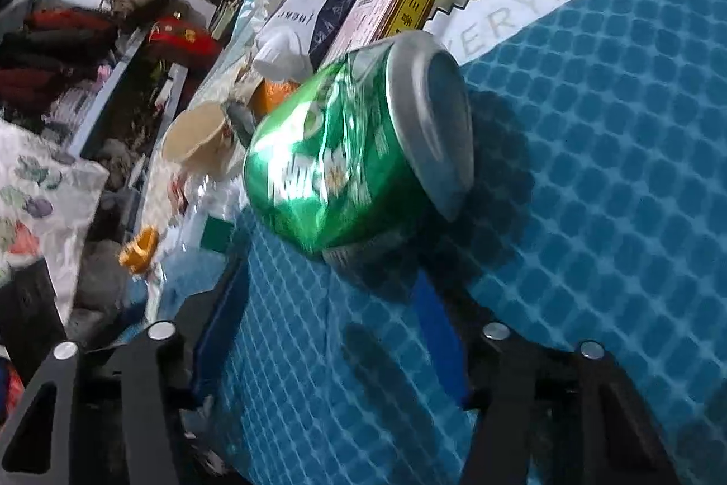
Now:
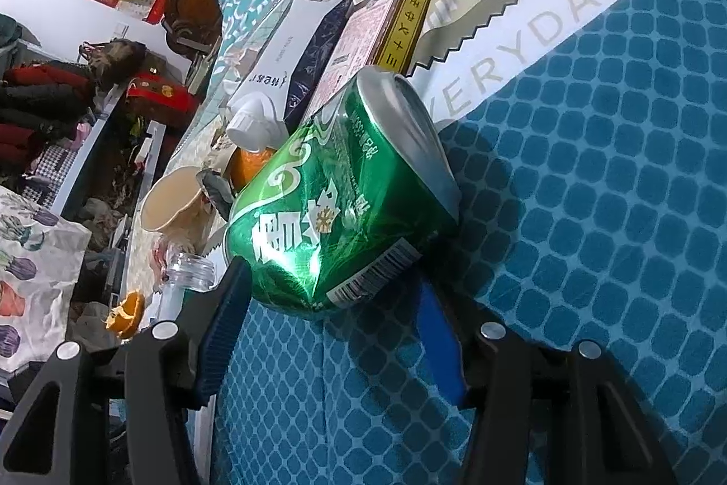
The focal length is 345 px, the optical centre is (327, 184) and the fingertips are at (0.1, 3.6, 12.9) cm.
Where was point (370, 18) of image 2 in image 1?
out of view
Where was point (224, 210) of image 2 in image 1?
[245, 140]
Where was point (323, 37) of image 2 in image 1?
out of view
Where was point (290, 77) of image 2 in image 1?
[317, 15]
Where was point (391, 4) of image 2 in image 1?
out of view
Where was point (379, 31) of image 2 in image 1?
out of view
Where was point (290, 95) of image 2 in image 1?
[316, 31]
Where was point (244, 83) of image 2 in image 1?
[272, 19]
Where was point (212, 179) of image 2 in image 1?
[236, 109]
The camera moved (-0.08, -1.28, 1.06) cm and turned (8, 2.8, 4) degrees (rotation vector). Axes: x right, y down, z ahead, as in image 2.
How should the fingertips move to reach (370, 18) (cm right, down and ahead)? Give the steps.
Match in image 1: out of view, so can't triangulate
Depth ≈ 18.9 cm
Right of the camera ≈ 2.6 cm
Down from the camera ≈ -9.9 cm
From the fingertips = (right, down, depth) − fingertips = (2.6, -9.9, 18.9) − (0.1, 3.6, 12.9) = (2.5, -13.5, 6.0) cm
Would closing now pinch that exact spot? no
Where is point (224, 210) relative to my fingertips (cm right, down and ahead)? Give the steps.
Match in image 1: (245, 140)
Lens distortion: too large to triangulate
Depth ≈ 24.9 cm
Right of the camera ≈ -7.7 cm
Down from the camera ≈ 2.0 cm
From the fingertips = (right, down, depth) − fingertips = (-7.7, 2.0, 24.9) − (0.1, 3.6, 12.9) = (-7.8, -1.6, 12.0) cm
Would closing now pinch that exact spot? no
